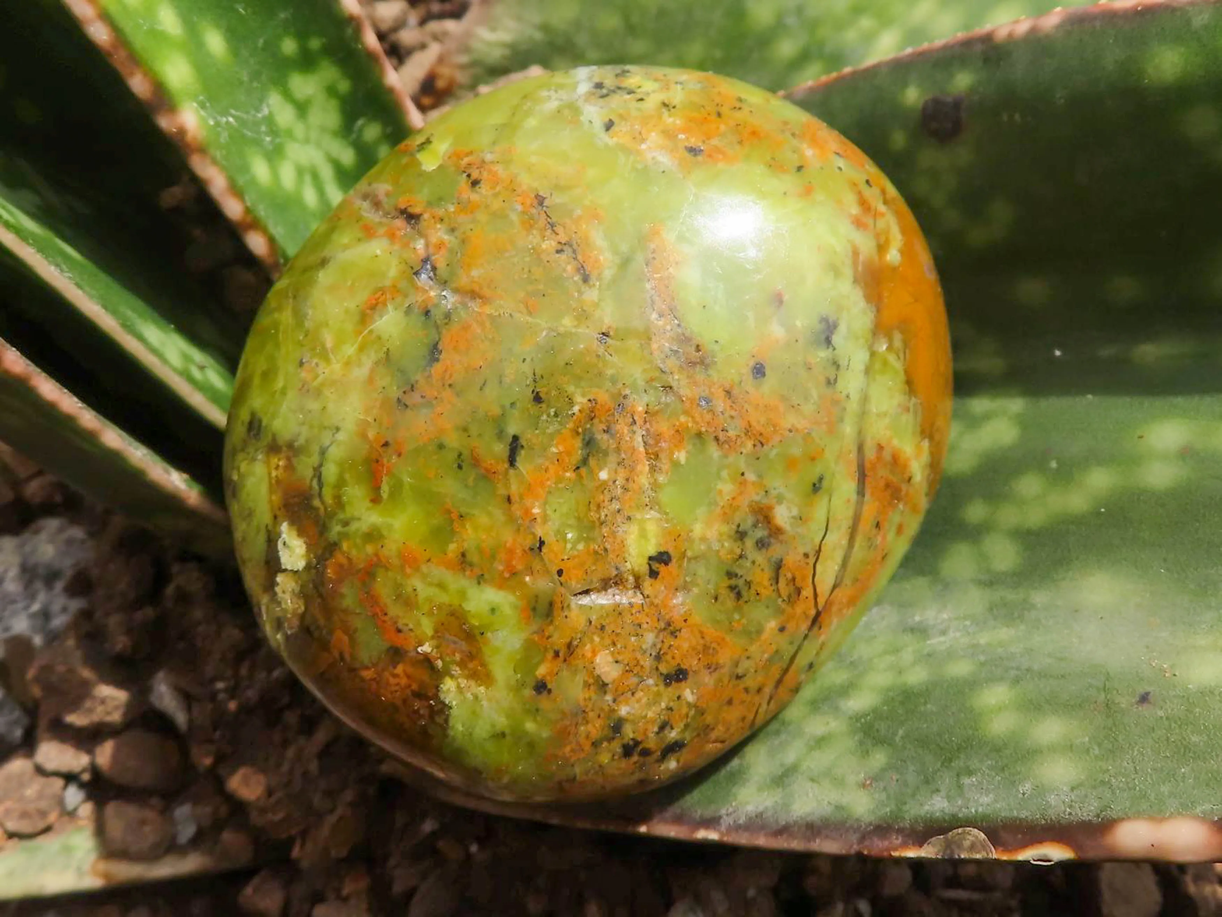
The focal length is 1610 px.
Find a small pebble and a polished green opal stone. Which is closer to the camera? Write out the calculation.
Small pebble: at (141, 761), depth ~ 17.2 cm
Polished green opal stone: at (588, 429), depth ~ 13.3 cm
Depths: 13.3 < 17.2
Closer: polished green opal stone
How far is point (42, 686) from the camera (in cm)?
17.3
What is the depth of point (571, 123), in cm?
14.2
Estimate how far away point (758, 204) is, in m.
0.14
